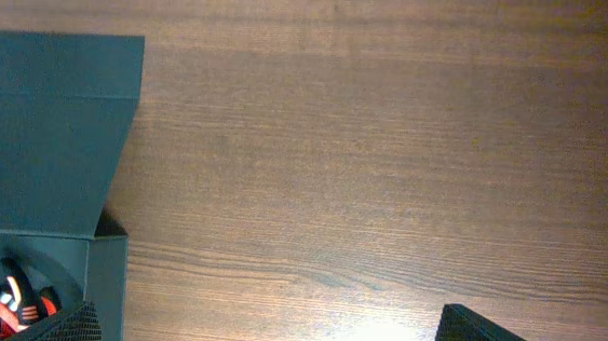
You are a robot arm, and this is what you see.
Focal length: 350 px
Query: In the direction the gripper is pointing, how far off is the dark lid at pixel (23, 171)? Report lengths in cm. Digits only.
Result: 27.5
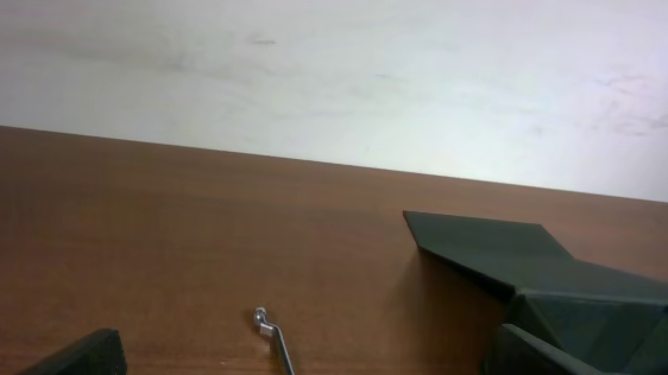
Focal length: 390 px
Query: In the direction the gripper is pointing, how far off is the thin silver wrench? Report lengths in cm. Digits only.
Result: 16.3
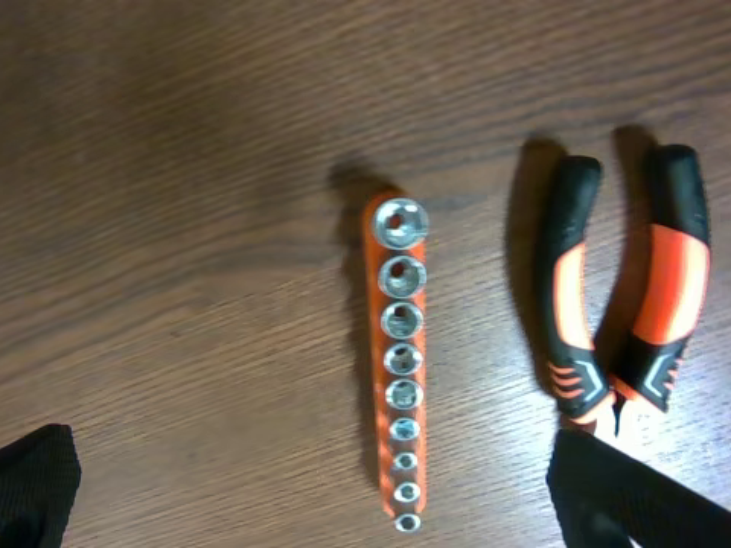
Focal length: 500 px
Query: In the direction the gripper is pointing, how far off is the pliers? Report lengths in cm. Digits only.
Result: 6.6
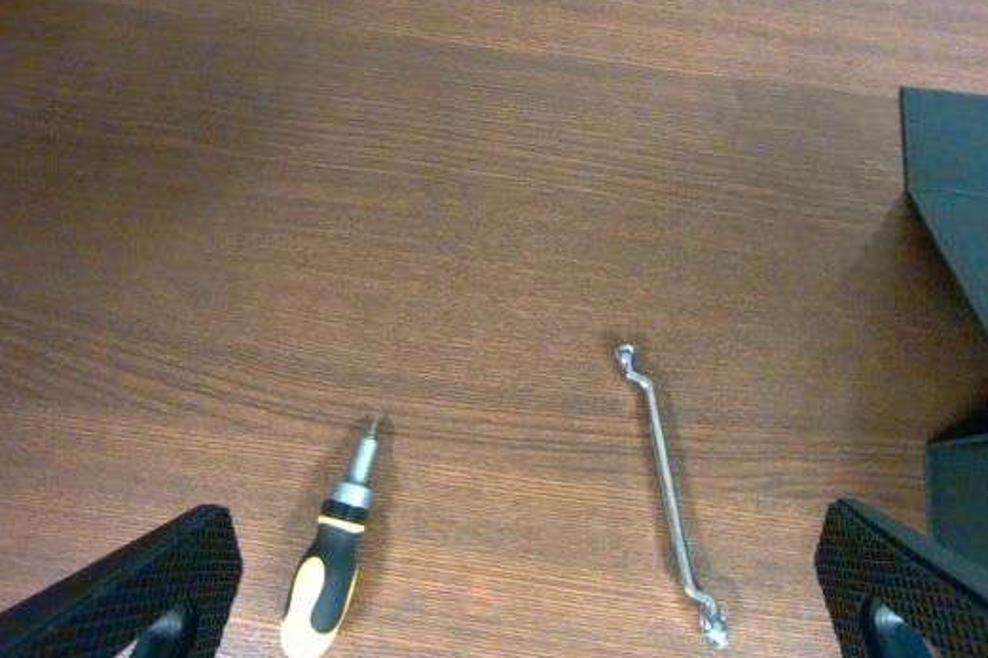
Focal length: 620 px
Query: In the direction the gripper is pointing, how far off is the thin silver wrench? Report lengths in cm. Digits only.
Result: 14.0
